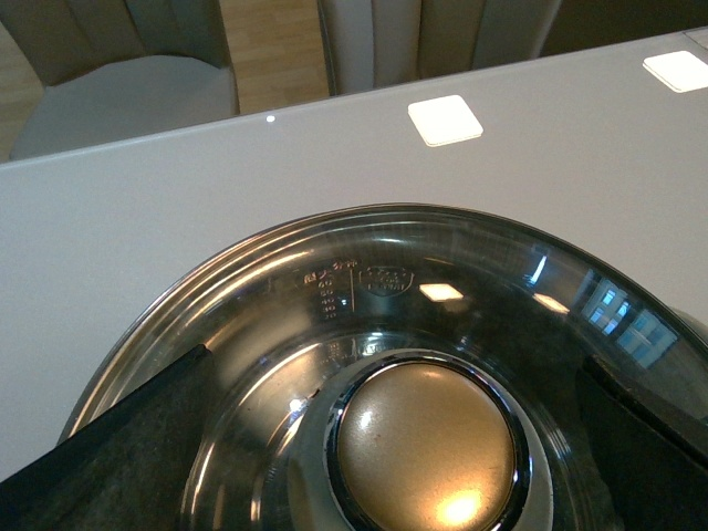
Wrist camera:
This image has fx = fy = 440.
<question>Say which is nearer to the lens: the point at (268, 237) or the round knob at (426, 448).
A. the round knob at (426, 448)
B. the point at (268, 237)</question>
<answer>A. the round knob at (426, 448)</answer>
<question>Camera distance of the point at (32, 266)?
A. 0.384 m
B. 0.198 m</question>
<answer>A. 0.384 m</answer>
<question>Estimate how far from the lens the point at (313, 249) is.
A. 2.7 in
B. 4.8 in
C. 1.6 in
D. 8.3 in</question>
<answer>D. 8.3 in</answer>
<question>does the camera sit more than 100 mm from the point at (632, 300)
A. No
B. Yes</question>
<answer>B. Yes</answer>
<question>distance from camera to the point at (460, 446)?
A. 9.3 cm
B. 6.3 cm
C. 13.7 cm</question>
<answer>A. 9.3 cm</answer>
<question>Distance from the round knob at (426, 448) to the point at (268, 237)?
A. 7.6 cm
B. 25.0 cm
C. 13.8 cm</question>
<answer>C. 13.8 cm</answer>
